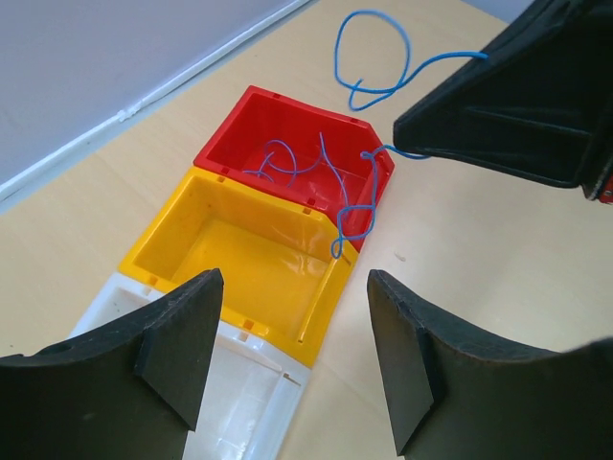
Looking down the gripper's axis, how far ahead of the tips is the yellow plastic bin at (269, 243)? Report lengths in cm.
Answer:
16.8 centimeters
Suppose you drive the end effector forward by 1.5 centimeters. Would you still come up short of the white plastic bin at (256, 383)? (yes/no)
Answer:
yes
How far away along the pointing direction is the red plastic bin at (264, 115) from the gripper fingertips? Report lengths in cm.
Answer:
29.0 centimeters
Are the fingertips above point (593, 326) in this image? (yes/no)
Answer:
yes
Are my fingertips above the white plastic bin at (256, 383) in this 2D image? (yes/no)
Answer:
yes
